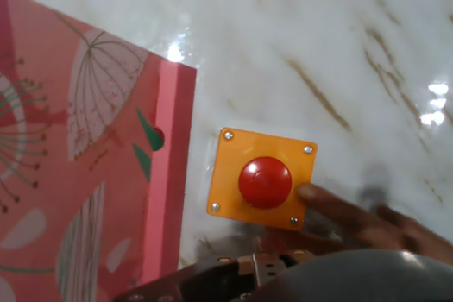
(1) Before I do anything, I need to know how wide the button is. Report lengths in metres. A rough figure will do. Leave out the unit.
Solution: 0.05
